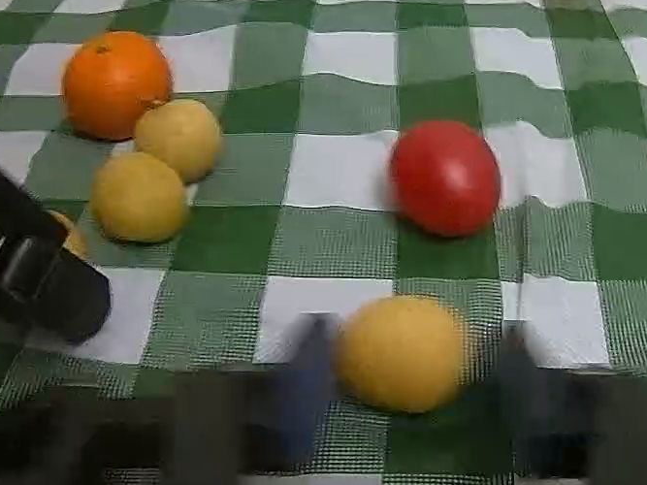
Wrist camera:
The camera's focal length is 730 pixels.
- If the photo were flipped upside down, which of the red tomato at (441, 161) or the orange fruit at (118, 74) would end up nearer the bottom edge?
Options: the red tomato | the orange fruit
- the orange fruit
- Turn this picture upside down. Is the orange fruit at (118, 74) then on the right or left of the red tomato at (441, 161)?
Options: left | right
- right
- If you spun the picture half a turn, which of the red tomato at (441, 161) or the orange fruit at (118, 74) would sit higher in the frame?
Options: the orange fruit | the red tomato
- the red tomato
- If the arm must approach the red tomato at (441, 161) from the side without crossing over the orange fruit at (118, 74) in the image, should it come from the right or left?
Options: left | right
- right
